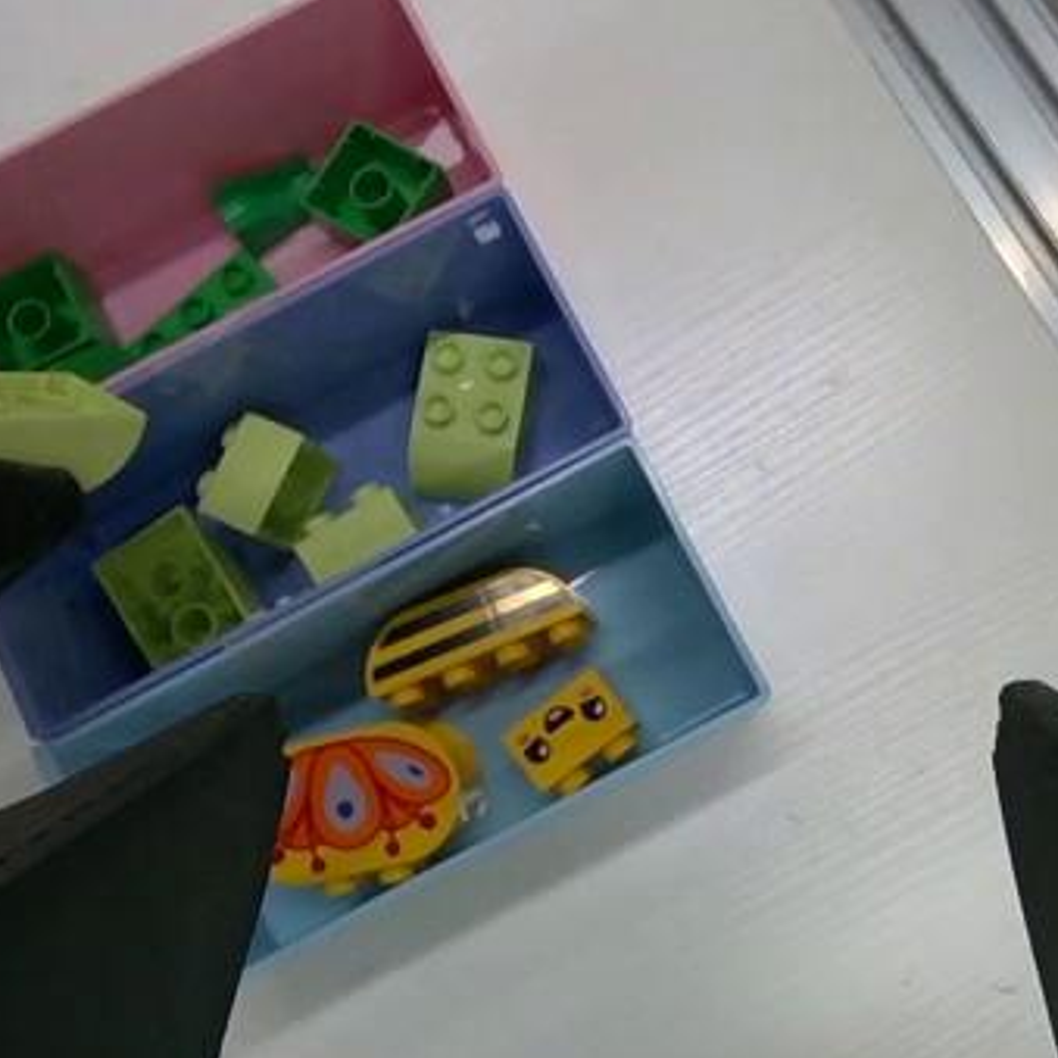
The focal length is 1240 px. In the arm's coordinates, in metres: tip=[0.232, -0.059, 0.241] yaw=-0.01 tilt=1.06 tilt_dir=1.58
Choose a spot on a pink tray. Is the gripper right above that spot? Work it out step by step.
Pink tray: at (107, 188)
Where the gripper would land: (704, 760)
Gap right in the picture ≈ -0.170 m
Gap up in the picture ≈ 0.165 m
Picture right, in the arm's axes = (cos(yaw), sin(yaw)) = (cos(-0.01), sin(-0.01)) = (1.000, -0.010)
Picture up, in the arm's axes = (-sin(yaw), cos(yaw)) = (0.010, 1.000)
Move = gap right × picture right + gap up × picture up = -0.170 × (1.000, -0.010) + 0.165 × (0.010, 1.000) = (-0.168, 0.167) m
Goal = tip + move = (0.232, -0.059) + (-0.168, 0.167) = (0.064, 0.108) m
Distance to move = √((-0.168)² + 0.167²) = 0.237 m
Lined up (within 0.02 m)? 0.237 ≥ 0.02, so no
